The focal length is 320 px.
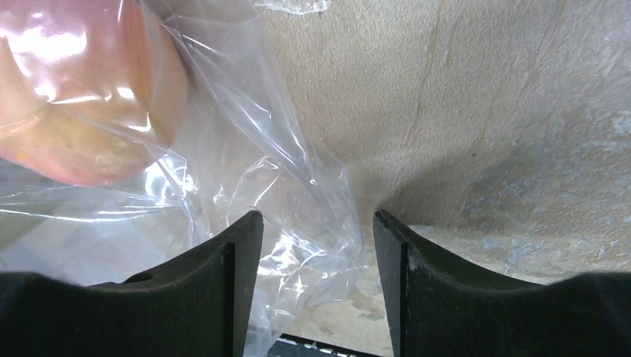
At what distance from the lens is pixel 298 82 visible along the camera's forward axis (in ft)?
0.406

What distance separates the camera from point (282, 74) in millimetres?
124

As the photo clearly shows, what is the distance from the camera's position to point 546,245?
0.399 feet

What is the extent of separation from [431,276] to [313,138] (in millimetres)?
80

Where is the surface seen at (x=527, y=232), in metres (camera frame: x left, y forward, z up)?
(-0.079, 0.122, -0.019)

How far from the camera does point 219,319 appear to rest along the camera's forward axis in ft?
0.282

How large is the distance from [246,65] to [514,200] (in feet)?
0.374

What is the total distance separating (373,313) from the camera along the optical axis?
0.208 metres

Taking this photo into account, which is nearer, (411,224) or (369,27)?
(369,27)

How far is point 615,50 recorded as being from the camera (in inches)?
3.10

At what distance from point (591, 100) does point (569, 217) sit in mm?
44

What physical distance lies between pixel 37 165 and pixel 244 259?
7.7 cm

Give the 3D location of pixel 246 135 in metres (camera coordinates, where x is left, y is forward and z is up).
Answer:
(0.035, 0.150, 0.022)

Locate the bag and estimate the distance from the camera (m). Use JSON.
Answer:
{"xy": [297, 223], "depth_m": 0.175}

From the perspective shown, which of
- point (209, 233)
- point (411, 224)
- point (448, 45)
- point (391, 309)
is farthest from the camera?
point (209, 233)

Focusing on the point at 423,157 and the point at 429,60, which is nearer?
the point at 429,60

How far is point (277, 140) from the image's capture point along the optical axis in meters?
0.145

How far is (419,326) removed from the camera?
0.083 meters
